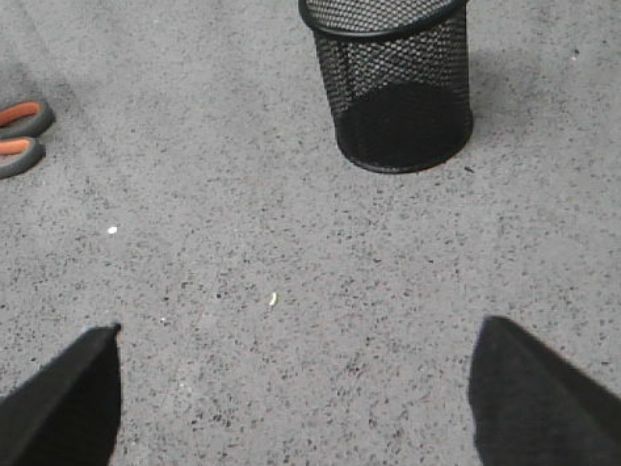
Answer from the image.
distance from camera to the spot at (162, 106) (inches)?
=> It's 18.0 inches away.
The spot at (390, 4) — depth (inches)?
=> Roughly 14.6 inches from the viewpoint.
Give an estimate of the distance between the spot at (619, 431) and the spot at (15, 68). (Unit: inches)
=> Around 22.3 inches.
